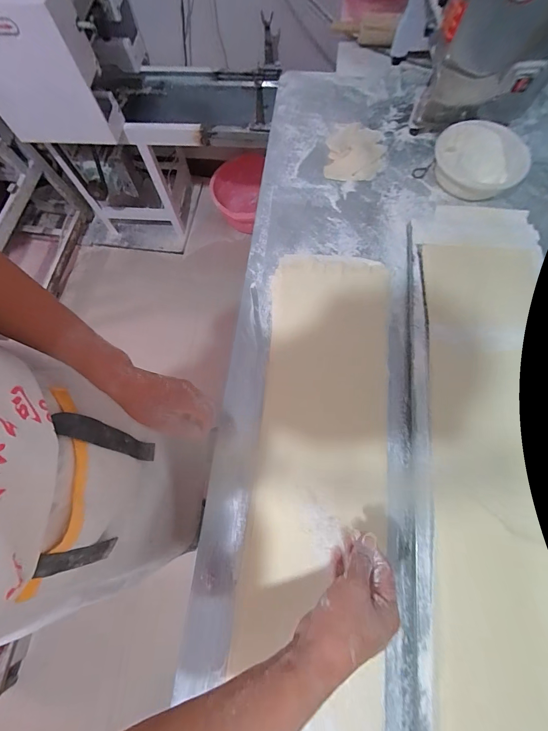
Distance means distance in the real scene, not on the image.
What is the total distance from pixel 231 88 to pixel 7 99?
30.41 inches

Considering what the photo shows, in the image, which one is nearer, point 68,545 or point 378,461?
point 68,545

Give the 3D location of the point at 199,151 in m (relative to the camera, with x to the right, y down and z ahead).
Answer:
(-0.390, -1.119, 1.599)

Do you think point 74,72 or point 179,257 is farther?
point 179,257

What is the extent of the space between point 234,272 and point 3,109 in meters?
1.026

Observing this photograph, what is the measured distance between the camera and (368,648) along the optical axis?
28.7 cm

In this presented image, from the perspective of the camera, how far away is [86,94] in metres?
0.920

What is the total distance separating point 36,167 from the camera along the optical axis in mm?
1376

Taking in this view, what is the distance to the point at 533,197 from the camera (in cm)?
70.1

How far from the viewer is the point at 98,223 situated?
1719 mm

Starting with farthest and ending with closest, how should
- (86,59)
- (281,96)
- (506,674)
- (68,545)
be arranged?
(86,59) > (281,96) > (506,674) > (68,545)

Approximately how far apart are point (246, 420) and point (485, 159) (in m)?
0.810

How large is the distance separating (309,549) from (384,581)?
17.5 centimetres

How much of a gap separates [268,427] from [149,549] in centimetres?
30.6

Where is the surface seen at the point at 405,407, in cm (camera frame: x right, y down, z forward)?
(24.5, 7.9, 57.0)

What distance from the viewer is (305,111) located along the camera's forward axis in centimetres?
80.0

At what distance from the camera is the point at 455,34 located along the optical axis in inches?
22.61

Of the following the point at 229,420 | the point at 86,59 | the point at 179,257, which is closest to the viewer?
the point at 229,420

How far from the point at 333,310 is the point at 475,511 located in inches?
16.83

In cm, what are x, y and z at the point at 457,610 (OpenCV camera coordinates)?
(28.0, 37.4, 46.6)

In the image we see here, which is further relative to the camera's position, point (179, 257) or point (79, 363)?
point (179, 257)

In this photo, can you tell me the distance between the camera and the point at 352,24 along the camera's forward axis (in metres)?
0.856

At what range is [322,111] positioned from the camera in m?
0.812
